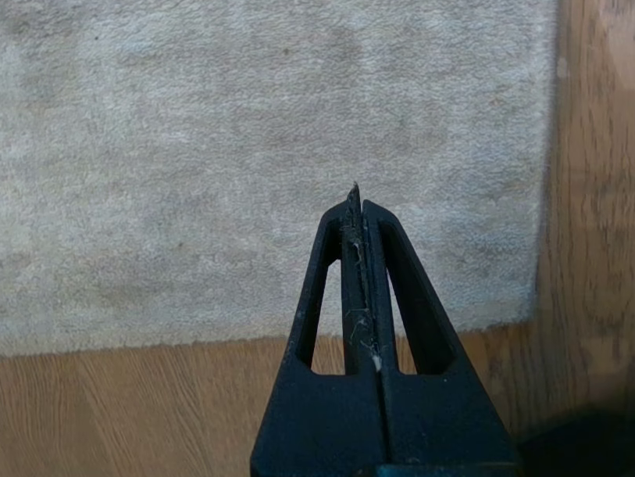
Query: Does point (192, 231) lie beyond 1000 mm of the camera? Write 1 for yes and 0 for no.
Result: 0
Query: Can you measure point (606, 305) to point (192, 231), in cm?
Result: 41.9 cm
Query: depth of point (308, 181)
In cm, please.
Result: 46.4 cm
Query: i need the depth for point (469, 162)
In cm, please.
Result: 44.8 cm
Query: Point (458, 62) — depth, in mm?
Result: 423 mm
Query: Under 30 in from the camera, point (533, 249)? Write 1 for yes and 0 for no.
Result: 1
